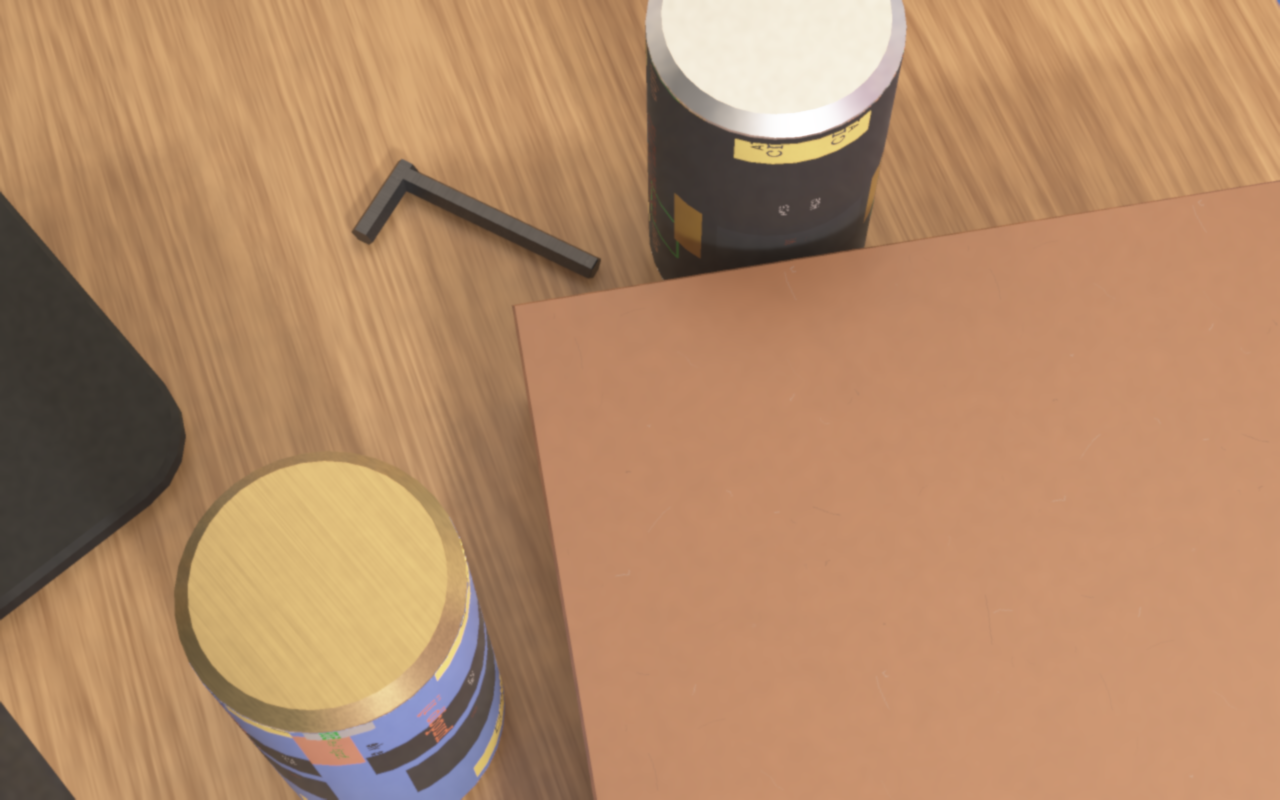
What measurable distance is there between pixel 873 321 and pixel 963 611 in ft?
0.271

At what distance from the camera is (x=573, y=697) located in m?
0.557

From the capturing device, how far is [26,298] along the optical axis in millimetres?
595

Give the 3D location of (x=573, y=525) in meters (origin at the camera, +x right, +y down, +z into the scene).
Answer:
(-0.017, 0.032, 0.509)

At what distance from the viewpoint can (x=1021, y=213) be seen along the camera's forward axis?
0.614m

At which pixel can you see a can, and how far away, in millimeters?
(343, 630), 438 millimeters

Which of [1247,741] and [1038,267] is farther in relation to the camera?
[1038,267]

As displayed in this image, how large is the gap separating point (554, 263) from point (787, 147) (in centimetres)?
13.2

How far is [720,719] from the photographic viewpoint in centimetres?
48.9

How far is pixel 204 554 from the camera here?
0.446 metres

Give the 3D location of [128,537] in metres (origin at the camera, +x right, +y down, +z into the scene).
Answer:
(-0.149, 0.040, 0.576)

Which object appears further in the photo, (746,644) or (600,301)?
(600,301)

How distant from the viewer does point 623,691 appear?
1.614ft

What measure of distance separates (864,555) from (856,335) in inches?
2.42

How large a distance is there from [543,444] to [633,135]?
0.146 meters

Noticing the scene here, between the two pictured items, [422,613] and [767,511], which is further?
[767,511]

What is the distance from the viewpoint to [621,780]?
1.586 feet

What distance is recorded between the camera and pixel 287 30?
64.3 centimetres
